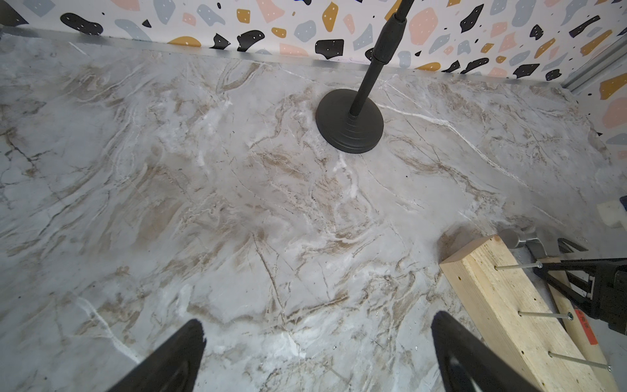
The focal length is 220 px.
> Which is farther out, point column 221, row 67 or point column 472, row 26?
point column 472, row 26
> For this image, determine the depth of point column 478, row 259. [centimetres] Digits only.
27.5
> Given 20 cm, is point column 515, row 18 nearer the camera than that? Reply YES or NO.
NO
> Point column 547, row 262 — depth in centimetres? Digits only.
32.2
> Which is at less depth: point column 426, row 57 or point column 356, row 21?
point column 356, row 21
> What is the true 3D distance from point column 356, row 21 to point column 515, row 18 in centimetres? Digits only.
32.0
